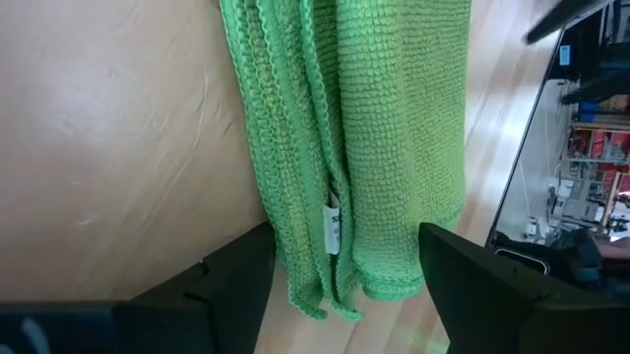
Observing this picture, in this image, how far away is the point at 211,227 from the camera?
0.271 feet

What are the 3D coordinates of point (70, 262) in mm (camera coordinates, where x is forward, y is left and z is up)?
(62, 49, -16)

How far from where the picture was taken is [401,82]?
0.095m

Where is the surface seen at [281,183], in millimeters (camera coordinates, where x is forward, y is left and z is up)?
(91, 10, -1)

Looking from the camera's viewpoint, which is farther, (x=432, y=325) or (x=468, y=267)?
(x=432, y=325)

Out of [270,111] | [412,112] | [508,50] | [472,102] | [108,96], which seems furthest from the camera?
[508,50]

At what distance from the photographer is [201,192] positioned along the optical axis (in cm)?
7.9

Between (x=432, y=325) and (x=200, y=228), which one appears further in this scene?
(x=432, y=325)

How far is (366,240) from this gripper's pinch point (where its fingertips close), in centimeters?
0.7

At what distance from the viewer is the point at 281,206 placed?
0.304ft

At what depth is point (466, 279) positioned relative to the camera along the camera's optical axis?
77 millimetres

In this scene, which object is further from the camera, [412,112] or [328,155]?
[412,112]

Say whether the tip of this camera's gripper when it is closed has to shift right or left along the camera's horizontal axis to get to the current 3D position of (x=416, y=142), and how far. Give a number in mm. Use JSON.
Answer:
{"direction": "right", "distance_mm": 29}

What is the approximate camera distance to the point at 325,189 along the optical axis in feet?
0.338

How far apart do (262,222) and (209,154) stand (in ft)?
0.094

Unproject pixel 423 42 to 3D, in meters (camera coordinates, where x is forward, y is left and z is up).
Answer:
(0.113, -0.038, 0.049)

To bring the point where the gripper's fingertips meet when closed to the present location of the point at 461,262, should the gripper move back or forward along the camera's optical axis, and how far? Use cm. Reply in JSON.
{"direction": "back", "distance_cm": 3.1}

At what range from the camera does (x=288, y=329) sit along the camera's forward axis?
0.112 m

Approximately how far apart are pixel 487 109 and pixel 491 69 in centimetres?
2.7

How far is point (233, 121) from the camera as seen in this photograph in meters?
0.080

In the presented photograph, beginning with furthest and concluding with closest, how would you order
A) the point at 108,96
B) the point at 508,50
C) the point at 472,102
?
the point at 508,50 → the point at 472,102 → the point at 108,96

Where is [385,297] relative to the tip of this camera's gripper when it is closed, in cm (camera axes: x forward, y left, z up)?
(0.7, -1.5, -2.4)

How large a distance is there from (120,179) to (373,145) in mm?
67

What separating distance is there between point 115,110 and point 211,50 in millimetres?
25

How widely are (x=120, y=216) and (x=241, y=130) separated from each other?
34 mm

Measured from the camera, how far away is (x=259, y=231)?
9.4 cm

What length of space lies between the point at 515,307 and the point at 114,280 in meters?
0.083
